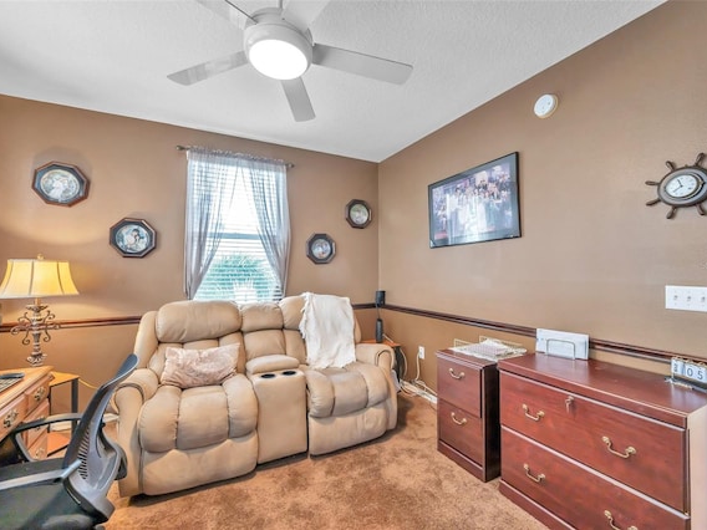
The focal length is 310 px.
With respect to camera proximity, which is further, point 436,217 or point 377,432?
point 436,217

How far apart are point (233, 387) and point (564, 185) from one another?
2523 millimetres

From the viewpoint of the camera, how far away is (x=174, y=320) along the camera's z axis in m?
2.41

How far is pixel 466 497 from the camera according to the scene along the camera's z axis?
5.96 ft

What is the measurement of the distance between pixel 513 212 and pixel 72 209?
3.51 meters

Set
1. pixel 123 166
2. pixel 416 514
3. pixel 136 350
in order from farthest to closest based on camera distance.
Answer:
pixel 123 166
pixel 136 350
pixel 416 514

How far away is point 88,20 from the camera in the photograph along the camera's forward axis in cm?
168

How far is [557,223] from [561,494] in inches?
60.4

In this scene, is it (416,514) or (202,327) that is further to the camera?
(202,327)

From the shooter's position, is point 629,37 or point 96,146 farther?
point 96,146

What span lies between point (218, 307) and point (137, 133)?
174 cm

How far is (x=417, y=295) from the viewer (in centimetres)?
335

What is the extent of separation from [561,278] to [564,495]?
1.21m

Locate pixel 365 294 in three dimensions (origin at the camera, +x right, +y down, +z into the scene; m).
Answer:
(0.14, 0.36, 3.86)

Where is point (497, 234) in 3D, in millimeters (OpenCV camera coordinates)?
(1118, -238, 2480)

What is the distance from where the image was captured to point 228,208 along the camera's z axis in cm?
314

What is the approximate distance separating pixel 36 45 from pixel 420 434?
3.67m

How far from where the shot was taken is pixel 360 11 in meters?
1.66

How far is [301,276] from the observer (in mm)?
3489

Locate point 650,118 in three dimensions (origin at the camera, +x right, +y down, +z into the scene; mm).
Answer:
(1548, -764, 1681)

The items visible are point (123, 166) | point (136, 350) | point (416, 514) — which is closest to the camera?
point (416, 514)

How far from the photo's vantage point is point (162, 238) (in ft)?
9.42

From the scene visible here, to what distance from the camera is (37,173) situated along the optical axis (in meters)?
2.42
